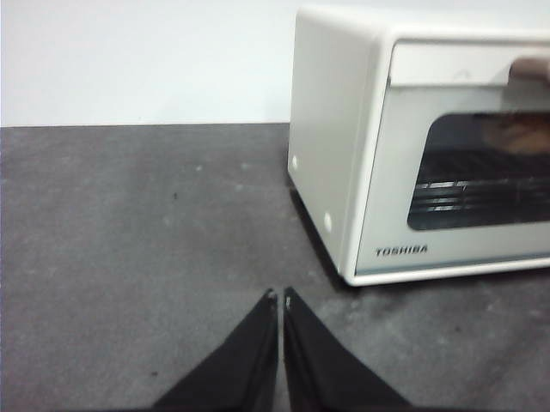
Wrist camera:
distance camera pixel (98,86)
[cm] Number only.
63.8

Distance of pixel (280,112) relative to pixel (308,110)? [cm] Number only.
37.3

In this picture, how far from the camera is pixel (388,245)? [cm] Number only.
28.7

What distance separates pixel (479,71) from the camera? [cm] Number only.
22.6

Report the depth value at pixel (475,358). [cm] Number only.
27.4

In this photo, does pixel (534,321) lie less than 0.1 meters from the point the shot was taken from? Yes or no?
No

